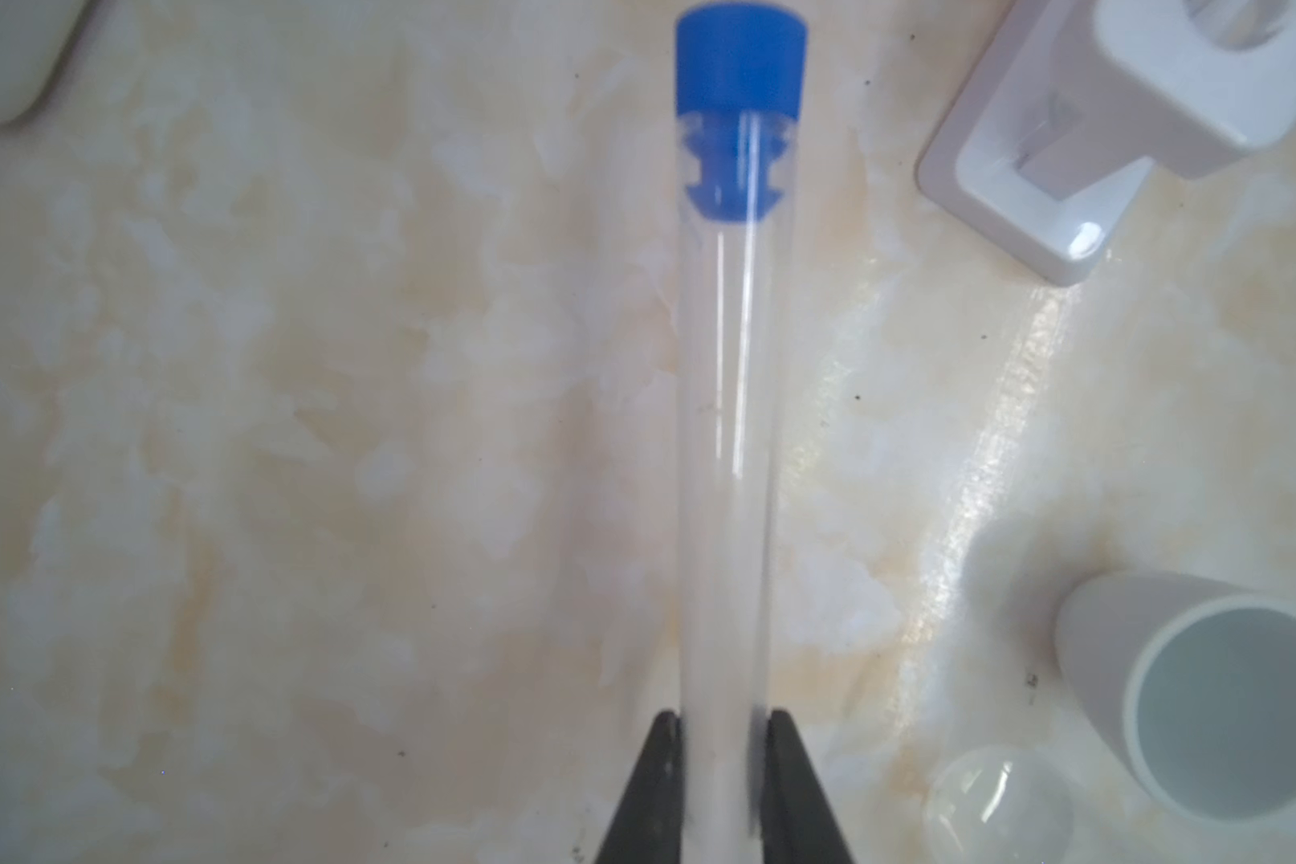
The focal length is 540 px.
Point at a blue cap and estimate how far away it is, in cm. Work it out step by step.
Pixel: (764, 42)
Opposite edges: (676, 57), (803, 61)
Size in the image = sqrt((803 - 676)^2 + (61 - 57)^2) = 127 px
True size: about 1.4 cm
Depth = focal length * true size / size in the image = 540 * 1.4 / 127 = 6.0 cm
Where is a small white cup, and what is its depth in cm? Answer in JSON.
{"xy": [1208, 678], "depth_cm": 12.0}
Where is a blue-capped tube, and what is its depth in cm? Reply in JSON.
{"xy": [726, 744], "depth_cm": 8.3}
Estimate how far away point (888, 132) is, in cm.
13.3
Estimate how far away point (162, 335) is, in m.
0.140
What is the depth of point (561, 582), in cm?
14.3
